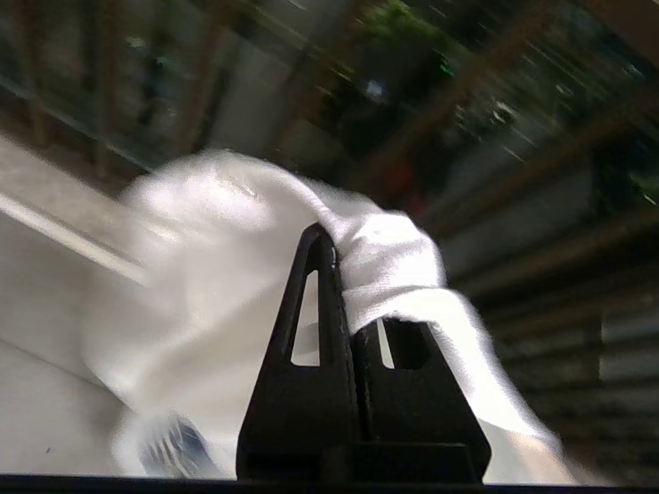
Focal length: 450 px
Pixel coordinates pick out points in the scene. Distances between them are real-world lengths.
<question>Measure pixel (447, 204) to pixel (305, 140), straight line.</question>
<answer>23.2cm</answer>
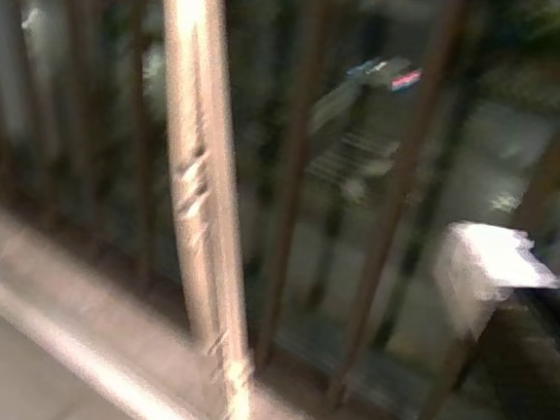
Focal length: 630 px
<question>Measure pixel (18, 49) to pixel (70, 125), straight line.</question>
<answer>15.3cm</answer>
